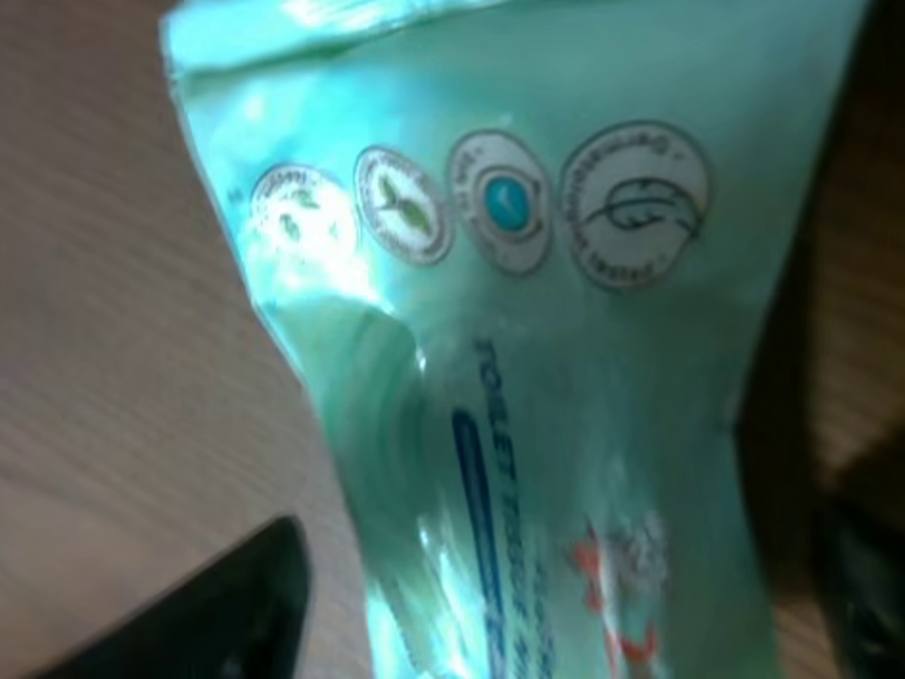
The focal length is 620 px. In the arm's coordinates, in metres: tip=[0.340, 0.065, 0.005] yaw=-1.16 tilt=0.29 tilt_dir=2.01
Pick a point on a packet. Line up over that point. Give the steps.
Packet: at (507, 169)
Going straight down, the gripper lands at: (577, 481)
Error right in the image: about -0.003 m
Error up in the image: about 0.059 m
Image right, in the arm's axes = (cos(yaw), sin(yaw)) = (cos(-1.16), sin(-1.16)) = (0.399, -0.917)
Image up, in the arm's axes = (-sin(yaw), cos(yaw)) = (0.917, 0.399)
Move = error right * image right + error up * image up = -0.003 * (0.399, -0.917) + 0.059 * (0.917, 0.399) = (0.053, 0.026) m
Goal = tip + move = (0.340, 0.065) + (0.053, 0.026) = (0.393, 0.091) m
Distance to move = sqrt(0.053^2 + 0.026^2) = 0.059 m
Lined up before the move (within 0.02 m)? 0.059 >= 0.02, so no
